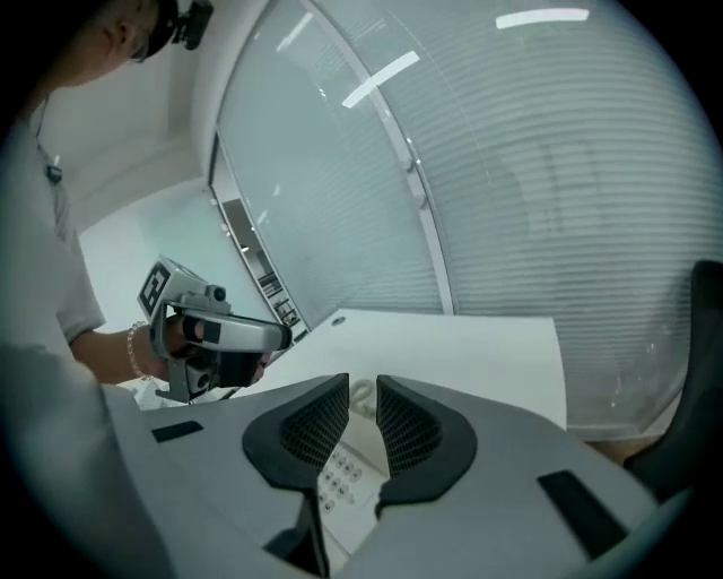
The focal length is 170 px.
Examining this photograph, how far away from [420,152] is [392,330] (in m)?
0.510

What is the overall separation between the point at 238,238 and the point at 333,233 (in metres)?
1.795

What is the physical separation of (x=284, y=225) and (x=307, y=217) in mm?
210

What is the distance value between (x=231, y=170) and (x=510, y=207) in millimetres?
1491

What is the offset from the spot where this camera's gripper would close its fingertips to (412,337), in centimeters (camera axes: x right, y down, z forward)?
(14.8, 8.6, 34.7)

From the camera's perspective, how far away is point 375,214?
0.508 metres

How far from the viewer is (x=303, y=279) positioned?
0.941 meters

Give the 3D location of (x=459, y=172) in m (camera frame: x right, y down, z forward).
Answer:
(0.230, -0.274, 0.328)

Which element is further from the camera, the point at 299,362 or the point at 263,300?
the point at 263,300

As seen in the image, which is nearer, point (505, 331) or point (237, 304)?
point (505, 331)

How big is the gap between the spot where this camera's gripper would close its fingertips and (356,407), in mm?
301

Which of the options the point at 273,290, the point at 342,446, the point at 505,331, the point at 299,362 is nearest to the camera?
the point at 342,446

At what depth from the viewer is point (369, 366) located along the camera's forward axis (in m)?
0.423

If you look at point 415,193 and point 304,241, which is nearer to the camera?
point 415,193

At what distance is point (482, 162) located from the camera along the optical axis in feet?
0.929

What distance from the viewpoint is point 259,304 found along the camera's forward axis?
1.744m

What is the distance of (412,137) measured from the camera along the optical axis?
1.114ft

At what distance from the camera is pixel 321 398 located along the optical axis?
0.077 metres

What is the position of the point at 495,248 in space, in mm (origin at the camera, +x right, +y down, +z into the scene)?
(333, -99, 358)

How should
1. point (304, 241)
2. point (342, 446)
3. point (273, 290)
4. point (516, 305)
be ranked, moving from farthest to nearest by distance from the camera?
1. point (273, 290)
2. point (304, 241)
3. point (516, 305)
4. point (342, 446)

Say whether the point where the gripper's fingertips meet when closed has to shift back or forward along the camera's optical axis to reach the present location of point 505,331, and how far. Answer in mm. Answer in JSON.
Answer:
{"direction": "forward", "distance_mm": 201}

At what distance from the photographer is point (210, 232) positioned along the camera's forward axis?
56.73 inches

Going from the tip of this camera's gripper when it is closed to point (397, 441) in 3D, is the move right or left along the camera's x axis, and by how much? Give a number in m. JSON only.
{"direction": "right", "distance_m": 0.027}

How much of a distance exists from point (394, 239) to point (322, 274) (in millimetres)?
426

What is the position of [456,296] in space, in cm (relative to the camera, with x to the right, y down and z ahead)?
(28.8, 2.8, 48.0)

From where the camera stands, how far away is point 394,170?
1.339ft

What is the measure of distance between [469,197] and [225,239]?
2150mm
